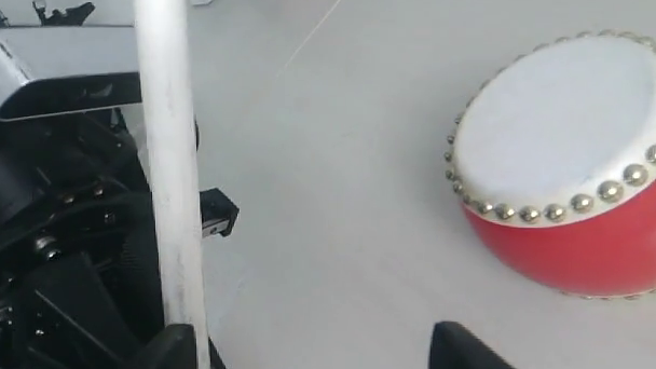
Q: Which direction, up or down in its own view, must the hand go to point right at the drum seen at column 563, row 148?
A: up
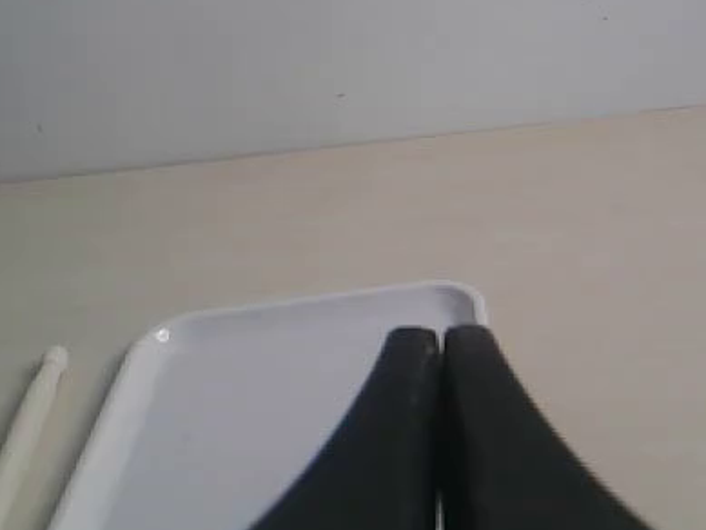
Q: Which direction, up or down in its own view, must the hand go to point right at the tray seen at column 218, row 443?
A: down
